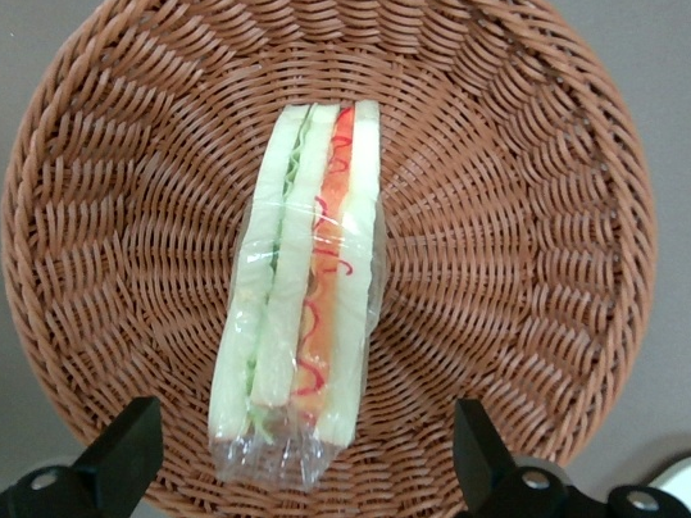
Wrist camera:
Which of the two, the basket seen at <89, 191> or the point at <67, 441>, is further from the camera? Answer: Looks like the point at <67, 441>.
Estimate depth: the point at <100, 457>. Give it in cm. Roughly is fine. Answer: That's 12 cm.
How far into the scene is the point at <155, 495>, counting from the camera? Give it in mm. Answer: I'd estimate 249 mm.
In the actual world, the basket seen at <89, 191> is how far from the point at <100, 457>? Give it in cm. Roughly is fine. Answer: ~17 cm
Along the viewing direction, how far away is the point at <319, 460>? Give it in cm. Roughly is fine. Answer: 16 cm or so.
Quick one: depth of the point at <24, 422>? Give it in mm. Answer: I'd say 307 mm.
